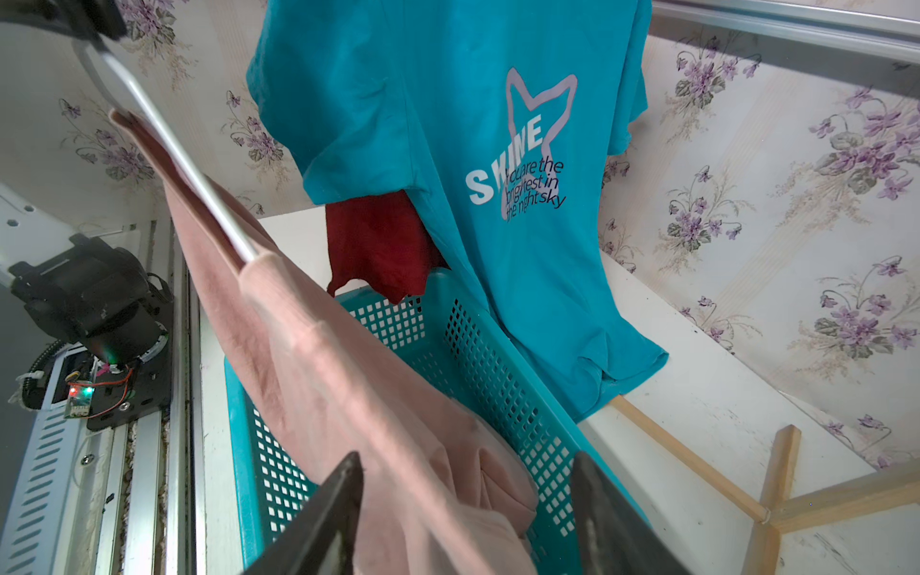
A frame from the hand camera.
- end effector lateral offset to the shared basket seen at x=498, y=378: Right 3.7 cm.
- the shared basket seen at x=498, y=378 forward offset from the gripper tips along the gripper's axis: 22.2 cm.
